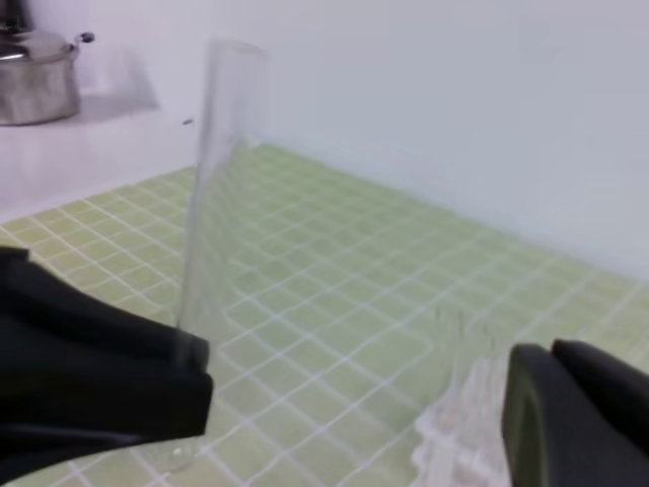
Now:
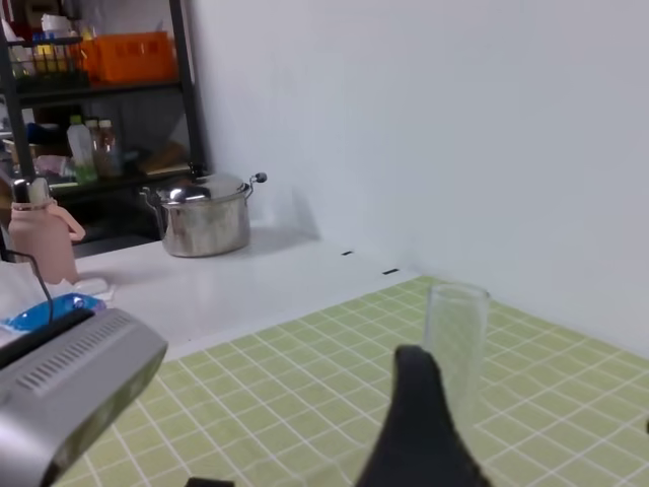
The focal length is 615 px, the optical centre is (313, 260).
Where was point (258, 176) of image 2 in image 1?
[84, 35]
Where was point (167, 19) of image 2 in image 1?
out of view
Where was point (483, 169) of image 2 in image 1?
[315, 31]
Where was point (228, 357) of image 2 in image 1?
[55, 222]
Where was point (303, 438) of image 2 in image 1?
[134, 291]
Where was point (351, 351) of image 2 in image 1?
[185, 213]
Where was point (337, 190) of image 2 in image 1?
[173, 53]
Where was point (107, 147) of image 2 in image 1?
out of view
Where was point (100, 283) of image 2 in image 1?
out of view
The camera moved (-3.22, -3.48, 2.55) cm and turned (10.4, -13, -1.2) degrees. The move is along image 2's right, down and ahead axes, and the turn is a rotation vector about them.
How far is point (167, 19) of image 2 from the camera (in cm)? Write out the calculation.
Match in image 1: out of view, so can't triangulate
Depth ≈ 183.3 cm
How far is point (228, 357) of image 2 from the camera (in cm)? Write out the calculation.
Match in image 1: (55, 222)
Lens distortion: small
Without the rotation = (55, 222) rotated by (-10.4, 13, 1.2) degrees = (206, 330)
Shift in y = 330 − 357 = -27 px
Pixels from centre = 330 − 260 = 70 px
Depth = (focal length × move down − pixels from centre × move ahead) / shift = (615 × (-3.48) − 70 × 2.55) / (-27) = (-2140.2 − 178.5) / (-27) = -2318.7 / (-27) = 85.9 cm
